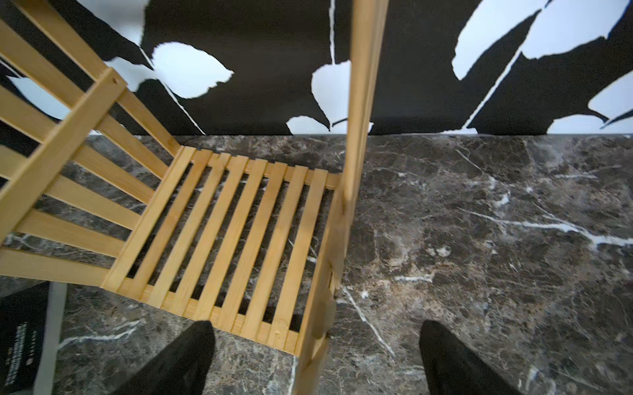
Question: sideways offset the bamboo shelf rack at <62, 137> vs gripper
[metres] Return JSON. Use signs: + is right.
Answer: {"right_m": -0.239}

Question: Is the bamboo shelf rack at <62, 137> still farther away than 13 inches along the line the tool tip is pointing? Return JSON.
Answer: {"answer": false}

